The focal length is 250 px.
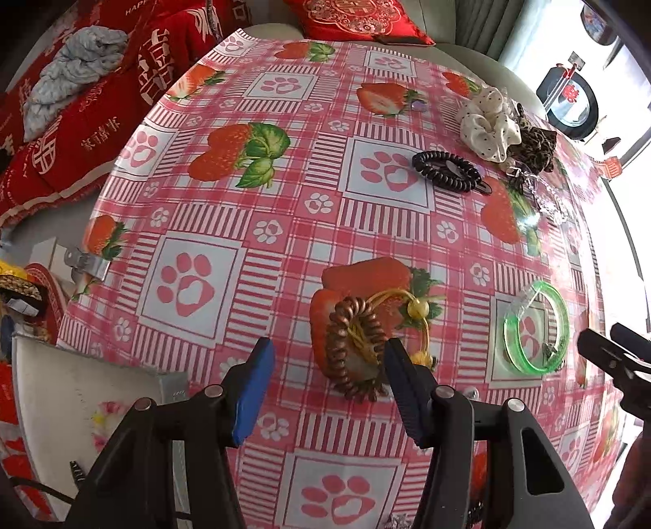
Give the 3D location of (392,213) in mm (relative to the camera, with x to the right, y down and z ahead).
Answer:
(47, -47, 174)

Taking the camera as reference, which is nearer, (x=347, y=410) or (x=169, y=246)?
(x=347, y=410)

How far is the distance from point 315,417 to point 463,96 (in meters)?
0.411

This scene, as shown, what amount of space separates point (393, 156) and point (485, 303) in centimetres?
14.1

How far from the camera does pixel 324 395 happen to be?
136mm

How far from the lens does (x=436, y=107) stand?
22.8 centimetres

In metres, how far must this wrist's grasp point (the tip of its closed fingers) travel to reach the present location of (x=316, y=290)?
0.037

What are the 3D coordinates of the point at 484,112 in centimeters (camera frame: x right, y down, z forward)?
(17.4, -18.4, 19.2)

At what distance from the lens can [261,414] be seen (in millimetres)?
130

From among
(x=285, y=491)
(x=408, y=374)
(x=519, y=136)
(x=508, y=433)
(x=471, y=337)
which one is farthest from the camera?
(x=519, y=136)

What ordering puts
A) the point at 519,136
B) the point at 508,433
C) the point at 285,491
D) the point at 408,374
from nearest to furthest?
the point at 508,433
the point at 408,374
the point at 285,491
the point at 519,136

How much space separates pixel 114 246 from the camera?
15.8cm

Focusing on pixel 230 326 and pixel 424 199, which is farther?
pixel 424 199

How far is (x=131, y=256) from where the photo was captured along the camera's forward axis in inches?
6.12

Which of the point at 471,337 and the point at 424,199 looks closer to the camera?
the point at 471,337

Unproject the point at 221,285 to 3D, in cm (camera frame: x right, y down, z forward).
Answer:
(-6.9, 0.4, 15.2)

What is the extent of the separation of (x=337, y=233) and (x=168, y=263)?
123 mm

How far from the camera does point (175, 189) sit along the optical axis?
0.174 metres

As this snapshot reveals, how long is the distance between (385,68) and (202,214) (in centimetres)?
31.0

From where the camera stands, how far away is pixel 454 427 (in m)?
0.052

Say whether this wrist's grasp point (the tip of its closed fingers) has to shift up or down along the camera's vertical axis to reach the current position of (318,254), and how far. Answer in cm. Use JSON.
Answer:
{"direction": "up", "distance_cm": 5.0}

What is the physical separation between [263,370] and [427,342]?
0.338 ft

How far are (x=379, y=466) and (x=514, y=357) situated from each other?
4.99 inches

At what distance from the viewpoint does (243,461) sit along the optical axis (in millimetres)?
119

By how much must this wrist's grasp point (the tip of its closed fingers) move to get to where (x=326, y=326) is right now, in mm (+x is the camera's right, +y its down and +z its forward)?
(-1, -6, 18)

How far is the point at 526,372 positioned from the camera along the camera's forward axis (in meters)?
0.143

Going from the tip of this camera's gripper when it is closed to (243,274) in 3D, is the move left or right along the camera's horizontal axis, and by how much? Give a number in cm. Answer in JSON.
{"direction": "left", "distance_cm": 5.4}
